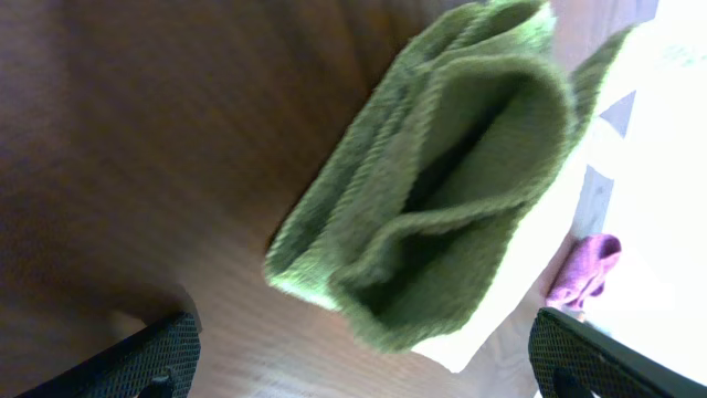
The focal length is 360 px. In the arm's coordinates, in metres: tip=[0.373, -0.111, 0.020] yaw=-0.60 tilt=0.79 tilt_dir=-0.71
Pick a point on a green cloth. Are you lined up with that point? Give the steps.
Green cloth: at (465, 132)
Where the gripper would land if it went straight down: (307, 288)
Gap right in the picture ≈ 0.037 m
Gap up in the picture ≈ 0.046 m
Picture right, in the arm's axes = (cos(yaw), sin(yaw)) = (cos(-0.60), sin(-0.60)) = (0.825, -0.565)
Picture up, in the arm's axes = (-sin(yaw), cos(yaw)) = (0.565, 0.825)
Move = gap right * picture right + gap up * picture up = 0.037 * (0.825, -0.565) + 0.046 * (0.565, 0.825) = (0.057, 0.017) m
Goal = tip + move = (0.373, -0.111) + (0.057, 0.017) = (0.430, -0.094) m
Distance to move = sqrt(0.057^2 + 0.017^2) = 0.059 m
Lined up (within 0.02 m)? 0.059 >= 0.02, so no
